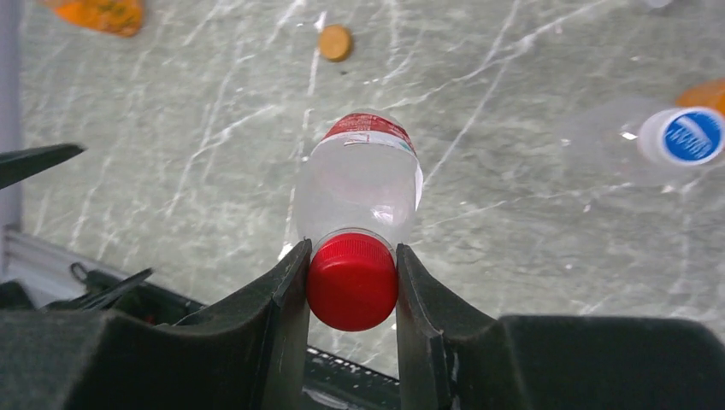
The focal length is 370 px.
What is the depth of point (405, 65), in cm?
42.1
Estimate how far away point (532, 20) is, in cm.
37.9
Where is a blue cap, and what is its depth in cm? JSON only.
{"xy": [691, 135], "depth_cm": 18.4}
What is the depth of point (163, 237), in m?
0.562
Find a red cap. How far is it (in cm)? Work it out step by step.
Pixel: (352, 280)
Edge pixels: (352, 232), (352, 330)
Apparent span = 330 - 232 = 98 px
Real span ≈ 3.4 cm
Distance = focal length · real span / apparent span = 370 · 3.4 / 98 = 12.8 cm
